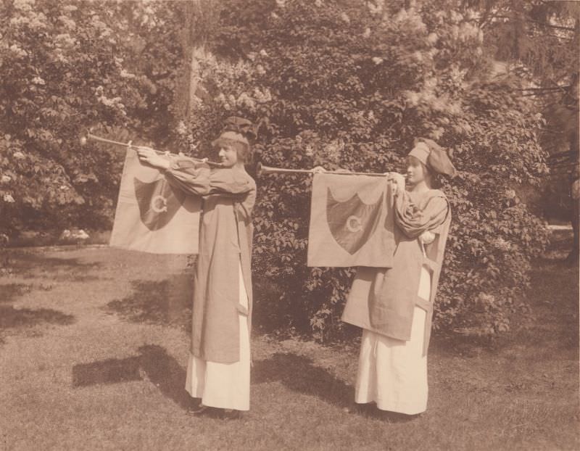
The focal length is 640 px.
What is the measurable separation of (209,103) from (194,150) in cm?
67

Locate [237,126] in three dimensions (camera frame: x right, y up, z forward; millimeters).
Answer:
(-415, 781, 5086)

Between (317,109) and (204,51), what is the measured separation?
15.1ft

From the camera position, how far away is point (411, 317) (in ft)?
15.9

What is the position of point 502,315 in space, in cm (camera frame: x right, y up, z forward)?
(248, -105, 751)

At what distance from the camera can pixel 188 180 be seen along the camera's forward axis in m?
4.71

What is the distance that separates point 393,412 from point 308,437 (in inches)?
30.9

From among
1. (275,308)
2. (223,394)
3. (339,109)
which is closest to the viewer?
(223,394)

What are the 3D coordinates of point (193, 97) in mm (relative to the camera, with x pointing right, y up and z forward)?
(-1333, 1762, 8875)

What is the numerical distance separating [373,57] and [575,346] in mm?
4238

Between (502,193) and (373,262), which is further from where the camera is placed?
(502,193)

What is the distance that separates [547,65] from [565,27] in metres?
0.65

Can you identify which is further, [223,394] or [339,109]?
[339,109]

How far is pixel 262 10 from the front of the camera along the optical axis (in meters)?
15.1

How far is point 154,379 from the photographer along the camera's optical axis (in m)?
6.15

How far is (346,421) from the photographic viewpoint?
16.7 ft

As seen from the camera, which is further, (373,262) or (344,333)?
(344,333)

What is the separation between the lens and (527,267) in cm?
771

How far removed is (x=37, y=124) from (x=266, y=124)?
2471mm

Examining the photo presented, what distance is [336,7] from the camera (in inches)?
298

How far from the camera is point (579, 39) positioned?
28.7ft

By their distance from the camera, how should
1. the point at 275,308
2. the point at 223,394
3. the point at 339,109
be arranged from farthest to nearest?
the point at 275,308
the point at 339,109
the point at 223,394

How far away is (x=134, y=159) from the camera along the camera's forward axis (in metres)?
4.99
